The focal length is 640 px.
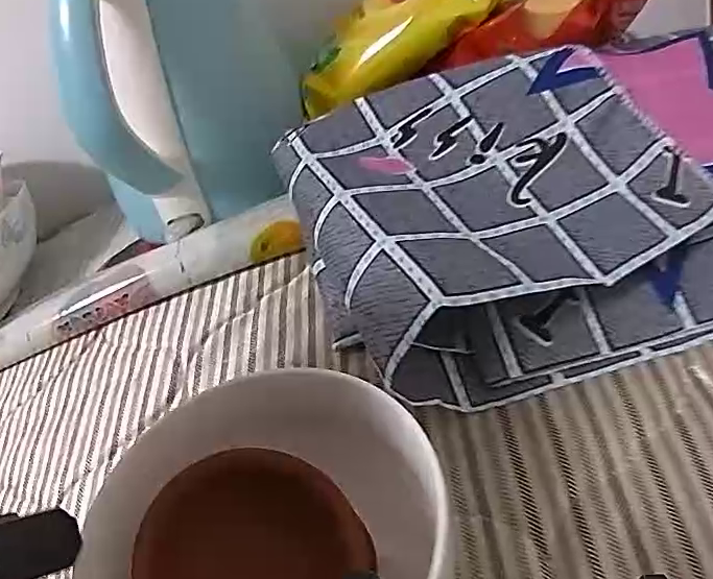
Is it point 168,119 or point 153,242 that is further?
point 153,242

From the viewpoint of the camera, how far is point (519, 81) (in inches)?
12.05

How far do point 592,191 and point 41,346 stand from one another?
0.348 metres

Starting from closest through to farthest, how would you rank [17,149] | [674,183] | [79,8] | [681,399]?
[681,399], [674,183], [79,8], [17,149]

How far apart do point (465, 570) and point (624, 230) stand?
0.158 meters

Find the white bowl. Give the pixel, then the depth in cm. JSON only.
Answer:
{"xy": [389, 447], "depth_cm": 18.8}

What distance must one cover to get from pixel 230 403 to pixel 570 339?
5.38 inches

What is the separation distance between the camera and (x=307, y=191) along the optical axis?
0.299m

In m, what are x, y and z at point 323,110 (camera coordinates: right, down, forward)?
(-0.026, -0.120, 0.420)

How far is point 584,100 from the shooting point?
0.972ft

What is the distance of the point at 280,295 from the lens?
35.2 centimetres

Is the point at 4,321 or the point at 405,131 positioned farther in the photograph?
the point at 4,321

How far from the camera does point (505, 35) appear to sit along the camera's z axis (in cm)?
35.7

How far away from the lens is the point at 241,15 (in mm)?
376

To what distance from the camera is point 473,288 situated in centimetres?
22.5

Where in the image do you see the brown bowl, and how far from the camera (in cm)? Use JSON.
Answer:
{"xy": [248, 561], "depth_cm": 17.8}

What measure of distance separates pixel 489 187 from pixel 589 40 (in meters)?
0.114

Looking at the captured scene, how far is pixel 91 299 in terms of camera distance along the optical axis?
0.381 metres

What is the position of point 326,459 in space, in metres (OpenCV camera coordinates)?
(-0.011, 0.055, 0.208)
